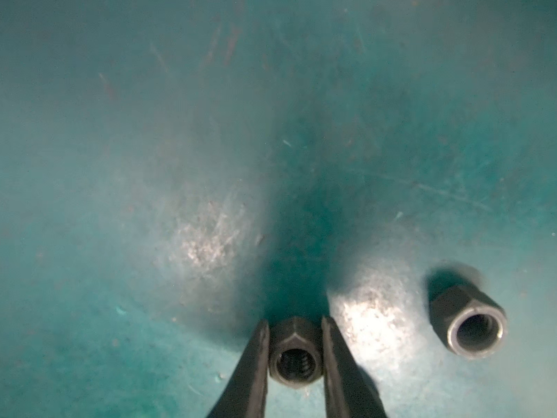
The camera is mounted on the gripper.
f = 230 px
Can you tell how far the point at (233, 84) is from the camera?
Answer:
Approximately 0.076 meters.
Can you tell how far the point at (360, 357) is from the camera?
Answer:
Approximately 0.098 meters.
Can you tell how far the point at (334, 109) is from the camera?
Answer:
Approximately 0.075 meters.
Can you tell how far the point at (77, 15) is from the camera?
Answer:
Approximately 0.076 meters.
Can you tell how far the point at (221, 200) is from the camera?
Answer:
Approximately 0.086 meters.
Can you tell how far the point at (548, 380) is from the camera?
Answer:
Approximately 0.094 meters.
